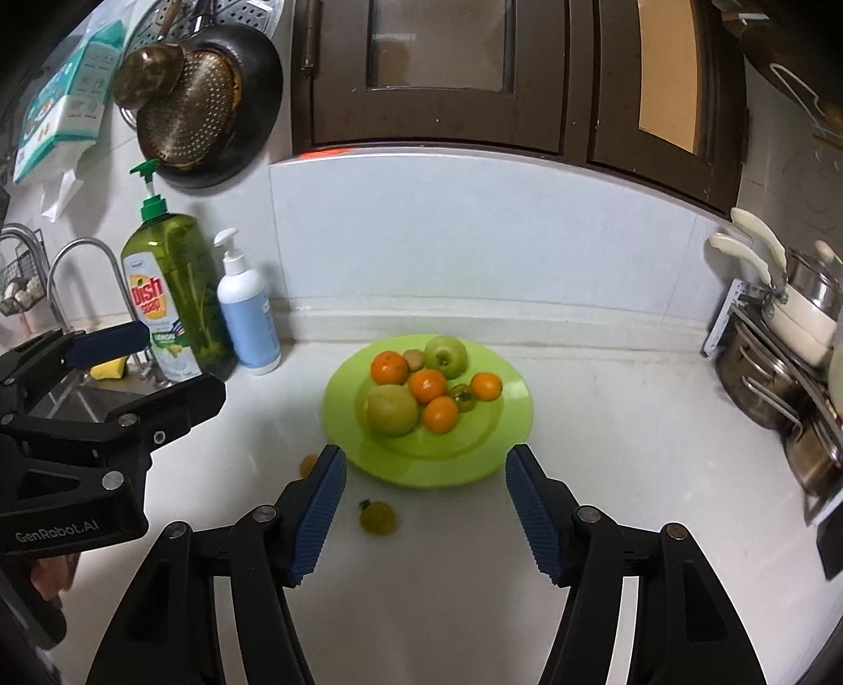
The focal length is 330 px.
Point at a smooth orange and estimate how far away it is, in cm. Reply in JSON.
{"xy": [440, 414], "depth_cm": 31.1}
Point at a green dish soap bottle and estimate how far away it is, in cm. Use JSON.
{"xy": [168, 262], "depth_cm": 25.6}
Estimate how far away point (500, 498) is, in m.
0.27
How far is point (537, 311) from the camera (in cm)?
43.5
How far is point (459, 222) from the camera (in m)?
0.36
